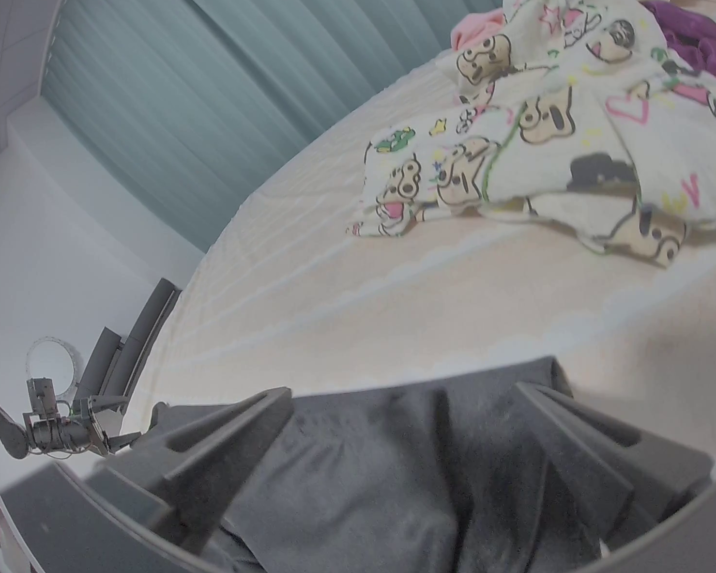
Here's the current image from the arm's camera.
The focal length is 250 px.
**Question:** What distance separates the surface at (468, 83) from the camera? [centimeters]
**Answer:** 16.8

**Question:** What distance separates the surface at (562, 381) from the camera? [centimeters]
**Answer:** 7.9

**Question:** What distance separates the surface at (333, 145) from the camera? [centimeters]
**Answer:** 66.3

**Question:** What distance separates the surface at (169, 283) from the camera? [centimeters]
**Answer:** 208.6

